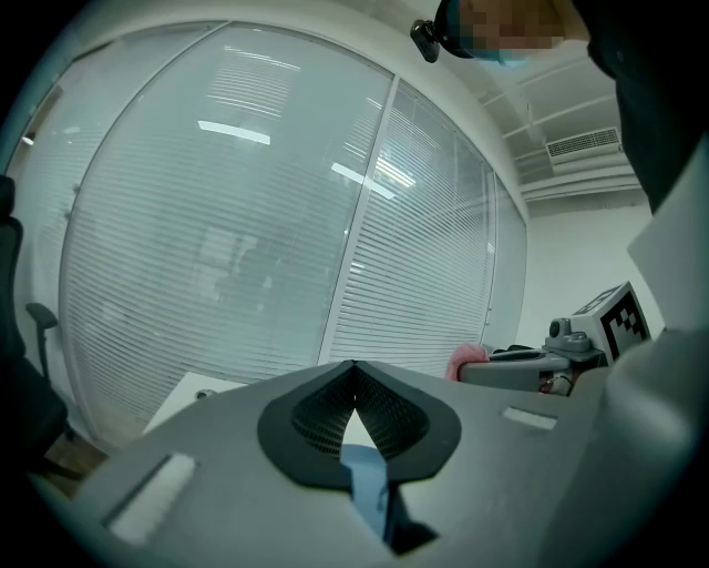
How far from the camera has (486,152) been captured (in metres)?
1.036

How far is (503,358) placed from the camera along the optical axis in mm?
134

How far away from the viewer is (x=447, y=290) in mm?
774

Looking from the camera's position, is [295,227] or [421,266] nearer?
[295,227]

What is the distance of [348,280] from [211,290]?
1.333ft

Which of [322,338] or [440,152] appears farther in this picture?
[440,152]

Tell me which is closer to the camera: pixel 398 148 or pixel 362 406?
pixel 362 406

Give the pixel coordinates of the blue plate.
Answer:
[366,479]

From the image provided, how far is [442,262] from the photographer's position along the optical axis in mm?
752

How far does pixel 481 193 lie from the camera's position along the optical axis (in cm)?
97.8

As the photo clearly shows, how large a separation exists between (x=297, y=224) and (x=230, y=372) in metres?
0.483

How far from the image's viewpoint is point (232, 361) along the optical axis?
0.396 metres

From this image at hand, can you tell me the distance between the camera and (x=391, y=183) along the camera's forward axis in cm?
61.0

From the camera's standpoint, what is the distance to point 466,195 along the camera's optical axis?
2.868ft

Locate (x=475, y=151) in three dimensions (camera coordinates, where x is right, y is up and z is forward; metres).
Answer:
(0.978, 1.063, 0.973)

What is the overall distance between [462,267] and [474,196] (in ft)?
1.813

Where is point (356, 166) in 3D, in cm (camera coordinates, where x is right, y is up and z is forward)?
(0.3, 41.8, 53.7)

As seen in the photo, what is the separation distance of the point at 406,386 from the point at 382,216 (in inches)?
23.80
